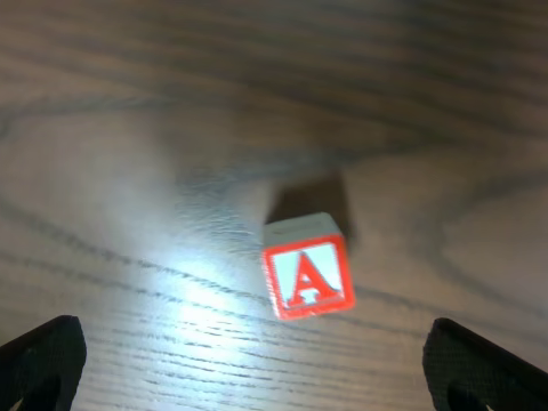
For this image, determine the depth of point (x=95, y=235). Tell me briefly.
Point (x=95, y=235) has a depth from the camera of 16.1 cm.
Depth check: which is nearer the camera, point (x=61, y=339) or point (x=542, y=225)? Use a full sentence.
When point (x=61, y=339) and point (x=542, y=225) are compared by distance to the camera, the closer is point (x=61, y=339).
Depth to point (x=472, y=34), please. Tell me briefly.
Measured from the camera, point (x=472, y=34) is 14.5 cm away.
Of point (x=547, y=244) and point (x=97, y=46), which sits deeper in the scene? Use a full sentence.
Seen from the camera, of point (x=547, y=244) and point (x=97, y=46) the further one is point (x=547, y=244).
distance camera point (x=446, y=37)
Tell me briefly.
The camera sees point (x=446, y=37) at a depth of 14.5 cm.
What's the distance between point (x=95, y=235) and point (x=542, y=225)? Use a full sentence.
The direct distance between point (x=95, y=235) and point (x=542, y=225) works out to 19.5 cm.
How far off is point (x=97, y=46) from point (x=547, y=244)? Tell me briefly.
The Euclidean distance from point (x=547, y=244) to point (x=97, y=46) measures 20.6 cm.
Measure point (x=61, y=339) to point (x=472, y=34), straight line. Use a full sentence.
Measured in 3D, the distance from point (x=61, y=339) to point (x=472, y=34) is 17.0 cm.
